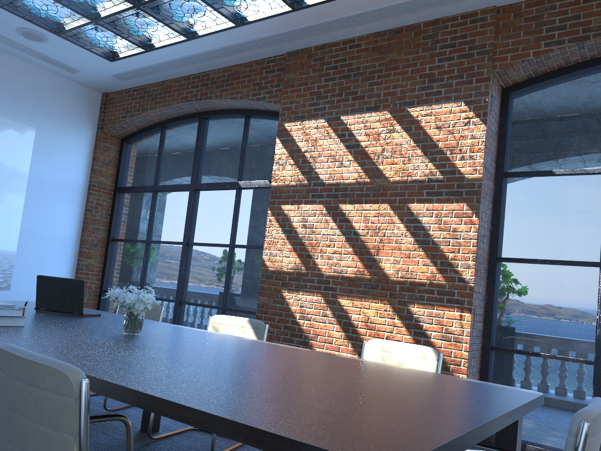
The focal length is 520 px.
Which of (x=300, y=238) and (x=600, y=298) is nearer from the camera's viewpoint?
(x=600, y=298)

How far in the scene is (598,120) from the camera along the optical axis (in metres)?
4.62

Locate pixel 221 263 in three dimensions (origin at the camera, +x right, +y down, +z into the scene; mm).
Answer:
(-1063, 238, 7006)

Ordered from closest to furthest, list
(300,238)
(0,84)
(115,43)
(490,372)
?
(490,372)
(300,238)
(115,43)
(0,84)

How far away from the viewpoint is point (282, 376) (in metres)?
2.21

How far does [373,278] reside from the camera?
514 centimetres

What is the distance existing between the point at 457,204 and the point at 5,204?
604 cm

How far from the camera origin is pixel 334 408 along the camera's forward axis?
5.57 feet

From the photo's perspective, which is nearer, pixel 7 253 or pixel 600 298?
pixel 600 298

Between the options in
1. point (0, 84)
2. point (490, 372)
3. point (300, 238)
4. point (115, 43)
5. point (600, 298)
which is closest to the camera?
point (600, 298)

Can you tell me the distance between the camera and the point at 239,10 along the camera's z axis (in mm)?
5425

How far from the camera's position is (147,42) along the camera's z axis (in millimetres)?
6396

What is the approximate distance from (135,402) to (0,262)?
663cm

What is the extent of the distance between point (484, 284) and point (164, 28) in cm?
450

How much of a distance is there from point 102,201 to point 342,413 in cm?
754

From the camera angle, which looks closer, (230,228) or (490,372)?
(490,372)

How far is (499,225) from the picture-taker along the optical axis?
491 centimetres

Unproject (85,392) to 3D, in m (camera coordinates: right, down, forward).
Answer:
(-0.54, 0.37, 1.30)

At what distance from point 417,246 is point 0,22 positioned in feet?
18.3

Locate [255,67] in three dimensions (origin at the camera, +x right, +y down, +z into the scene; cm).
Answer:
(-56, -224, 651)

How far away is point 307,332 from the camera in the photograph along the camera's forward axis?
216 inches

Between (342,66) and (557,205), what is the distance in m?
2.65

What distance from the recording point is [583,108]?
185 inches
